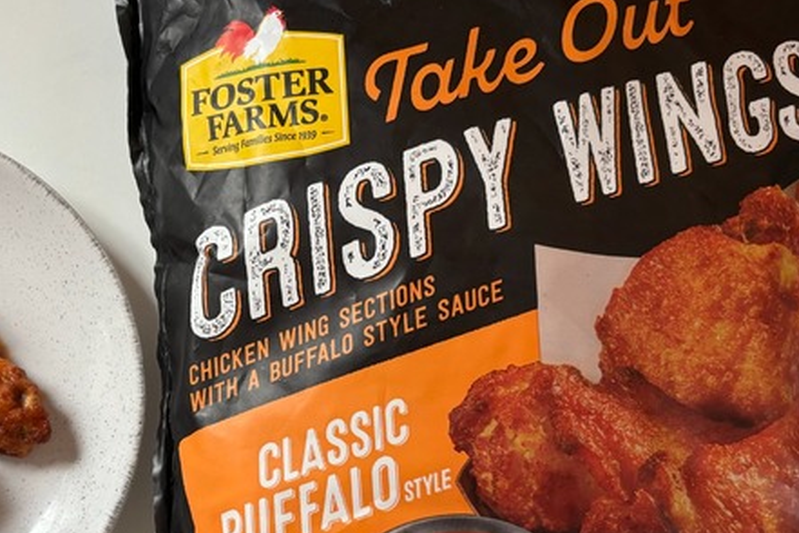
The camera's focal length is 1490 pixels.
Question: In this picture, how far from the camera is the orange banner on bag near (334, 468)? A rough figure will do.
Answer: Roughly 561 millimeters.

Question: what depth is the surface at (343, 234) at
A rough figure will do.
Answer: Roughly 562 millimeters.

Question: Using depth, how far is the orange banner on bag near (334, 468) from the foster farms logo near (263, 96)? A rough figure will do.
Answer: Roughly 144 millimeters.

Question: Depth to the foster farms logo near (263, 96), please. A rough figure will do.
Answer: Roughly 567 millimeters.

